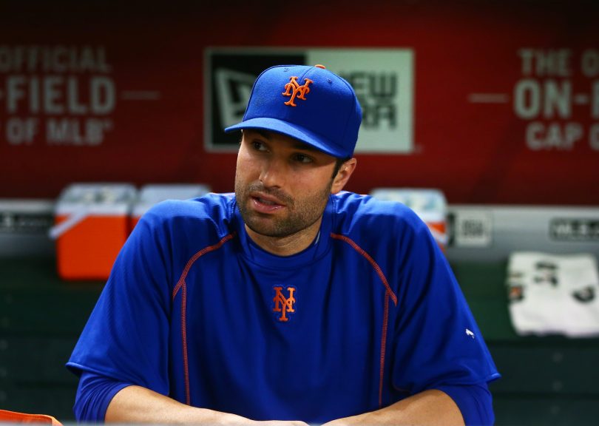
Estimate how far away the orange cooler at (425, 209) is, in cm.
724.2
